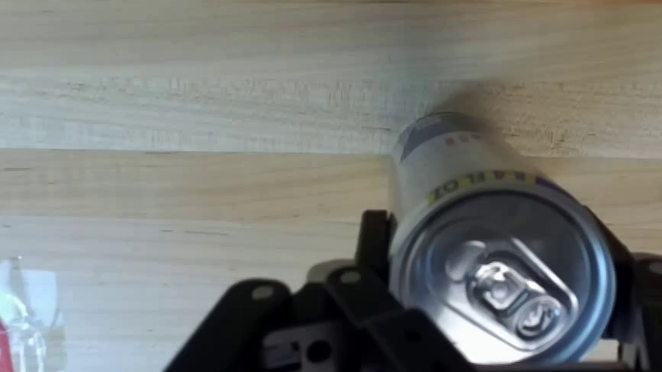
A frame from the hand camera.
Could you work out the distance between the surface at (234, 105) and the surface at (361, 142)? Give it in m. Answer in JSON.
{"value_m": 0.063}
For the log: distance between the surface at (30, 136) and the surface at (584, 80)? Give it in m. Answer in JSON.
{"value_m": 0.264}
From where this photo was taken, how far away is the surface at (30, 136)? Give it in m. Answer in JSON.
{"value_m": 0.286}
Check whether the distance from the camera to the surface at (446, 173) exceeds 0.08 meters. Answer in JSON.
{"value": true}
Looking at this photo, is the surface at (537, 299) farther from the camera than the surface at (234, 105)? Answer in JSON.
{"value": false}
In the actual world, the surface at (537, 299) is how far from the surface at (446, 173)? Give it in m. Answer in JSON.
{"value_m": 0.040}
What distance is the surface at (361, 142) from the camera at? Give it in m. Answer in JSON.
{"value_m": 0.266}
